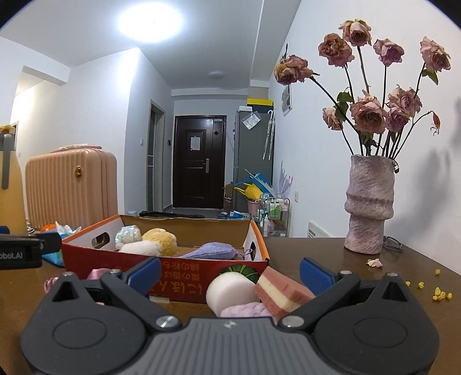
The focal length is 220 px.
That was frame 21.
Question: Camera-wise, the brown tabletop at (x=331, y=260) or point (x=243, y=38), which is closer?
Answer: the brown tabletop at (x=331, y=260)

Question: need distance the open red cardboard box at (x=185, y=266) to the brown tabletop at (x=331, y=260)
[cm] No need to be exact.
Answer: 33 centimetres

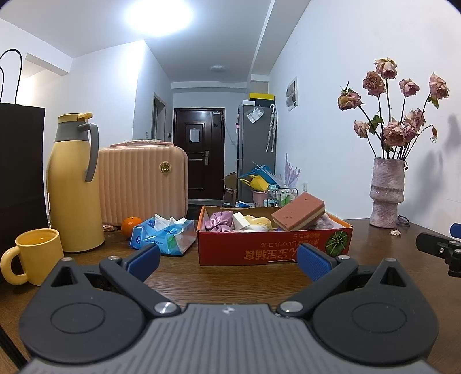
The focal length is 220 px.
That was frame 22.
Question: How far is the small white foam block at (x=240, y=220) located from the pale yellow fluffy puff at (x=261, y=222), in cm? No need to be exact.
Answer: 6 centimetres

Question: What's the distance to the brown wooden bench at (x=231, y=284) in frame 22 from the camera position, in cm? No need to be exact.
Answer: 34 centimetres

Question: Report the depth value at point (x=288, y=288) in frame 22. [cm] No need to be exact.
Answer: 32 centimetres

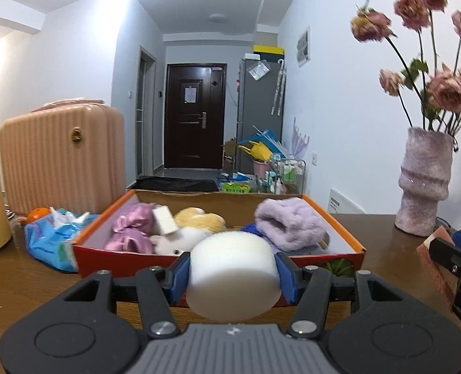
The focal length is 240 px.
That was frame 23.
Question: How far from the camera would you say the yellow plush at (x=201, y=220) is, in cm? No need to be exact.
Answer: 34 centimetres

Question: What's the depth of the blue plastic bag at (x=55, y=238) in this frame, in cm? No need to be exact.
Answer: 28 centimetres

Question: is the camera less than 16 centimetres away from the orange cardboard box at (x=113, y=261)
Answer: no

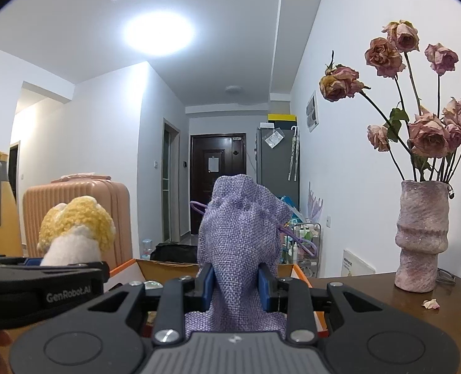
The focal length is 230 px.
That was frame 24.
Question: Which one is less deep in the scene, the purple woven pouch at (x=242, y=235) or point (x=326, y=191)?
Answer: the purple woven pouch at (x=242, y=235)

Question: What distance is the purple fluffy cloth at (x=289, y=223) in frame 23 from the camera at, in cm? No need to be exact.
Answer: 25 centimetres

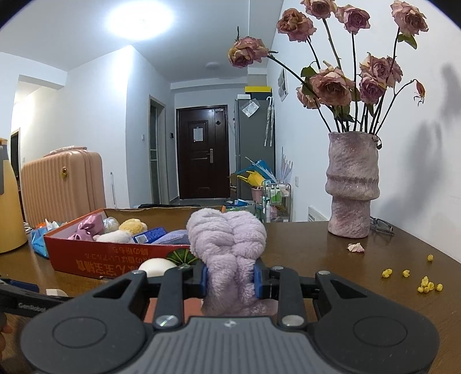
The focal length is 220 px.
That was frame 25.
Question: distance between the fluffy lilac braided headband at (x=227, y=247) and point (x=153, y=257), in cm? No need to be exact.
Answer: 18 centimetres

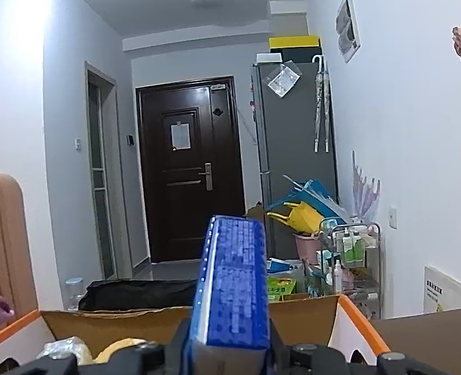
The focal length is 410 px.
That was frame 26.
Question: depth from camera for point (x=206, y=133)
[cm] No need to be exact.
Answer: 470 centimetres

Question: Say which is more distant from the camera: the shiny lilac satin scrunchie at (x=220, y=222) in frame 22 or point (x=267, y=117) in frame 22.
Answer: point (x=267, y=117) in frame 22

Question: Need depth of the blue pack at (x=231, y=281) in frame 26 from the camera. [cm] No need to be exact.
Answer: 13 centimetres

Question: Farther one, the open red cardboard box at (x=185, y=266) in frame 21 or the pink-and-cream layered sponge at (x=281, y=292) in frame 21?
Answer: the open red cardboard box

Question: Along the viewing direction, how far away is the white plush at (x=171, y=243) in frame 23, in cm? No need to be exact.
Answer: 30 centimetres

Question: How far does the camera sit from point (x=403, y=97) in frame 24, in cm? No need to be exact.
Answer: 66 centimetres

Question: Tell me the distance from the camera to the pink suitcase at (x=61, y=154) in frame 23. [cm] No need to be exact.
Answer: 37 centimetres

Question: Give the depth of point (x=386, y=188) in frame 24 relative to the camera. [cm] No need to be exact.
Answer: 86 centimetres

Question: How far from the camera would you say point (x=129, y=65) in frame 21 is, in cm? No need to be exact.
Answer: 227 centimetres

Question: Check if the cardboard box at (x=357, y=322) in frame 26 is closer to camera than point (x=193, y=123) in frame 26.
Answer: yes

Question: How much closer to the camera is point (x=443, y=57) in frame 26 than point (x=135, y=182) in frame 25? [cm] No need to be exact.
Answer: 181 centimetres

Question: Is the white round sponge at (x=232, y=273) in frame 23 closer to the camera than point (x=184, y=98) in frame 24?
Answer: yes

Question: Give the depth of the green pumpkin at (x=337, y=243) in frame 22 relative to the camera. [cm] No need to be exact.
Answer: 40 centimetres

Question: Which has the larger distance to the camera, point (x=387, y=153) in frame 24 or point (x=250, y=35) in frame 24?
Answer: point (x=250, y=35) in frame 24

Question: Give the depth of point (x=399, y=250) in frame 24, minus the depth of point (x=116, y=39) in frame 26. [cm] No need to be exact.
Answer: -357 centimetres

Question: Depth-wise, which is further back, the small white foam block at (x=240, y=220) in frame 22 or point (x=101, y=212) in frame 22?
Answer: point (x=101, y=212) in frame 22

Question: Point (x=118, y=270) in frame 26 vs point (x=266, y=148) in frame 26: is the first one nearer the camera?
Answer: no

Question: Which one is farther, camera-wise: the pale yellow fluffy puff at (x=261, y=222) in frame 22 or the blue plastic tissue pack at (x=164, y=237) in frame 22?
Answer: the pale yellow fluffy puff

